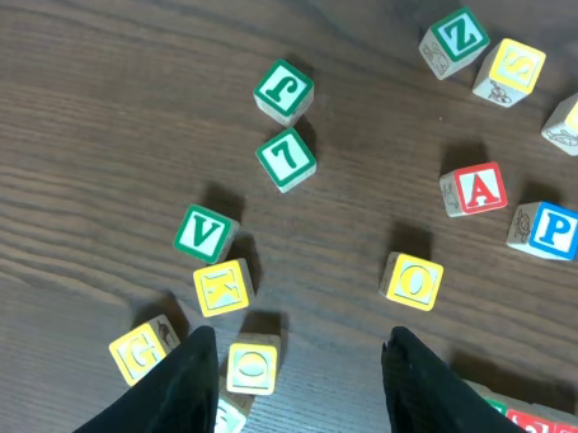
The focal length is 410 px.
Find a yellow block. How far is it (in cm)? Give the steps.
Pixel: (518, 60)
Opposite edges: (495, 57), (539, 74)
Apparent size = sqrt((539 - 495)**2 + (74 - 57)**2) = 47 px
Physical size ~ 3.0 cm
Depth = focal length * physical size / apparent size = 410 * 3.0 / 47 = 26.2 cm
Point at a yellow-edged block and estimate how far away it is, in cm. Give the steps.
Pixel: (225, 293)
Opposite edges: (197, 295), (249, 281)
Apparent size = sqrt((249 - 197)**2 + (295 - 281)**2) = 54 px
Physical size ~ 3.4 cm
Depth = focal length * physical size / apparent size = 410 * 3.4 / 54 = 25.8 cm
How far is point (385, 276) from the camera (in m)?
0.275
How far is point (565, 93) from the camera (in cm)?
29.5
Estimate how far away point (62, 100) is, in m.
0.304
